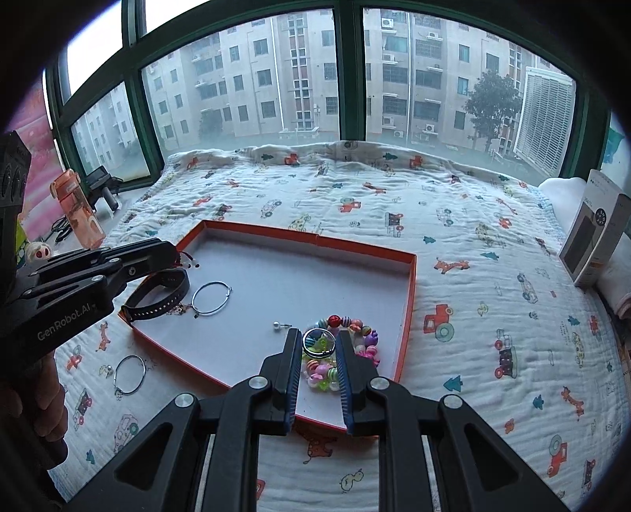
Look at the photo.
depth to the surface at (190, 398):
6.5 centimeters
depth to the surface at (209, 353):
21.6 centimeters
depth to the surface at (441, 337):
21.2 centimeters
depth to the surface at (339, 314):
24.1 centimeters
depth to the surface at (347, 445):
15.2 centimeters
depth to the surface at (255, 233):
32.0 centimeters
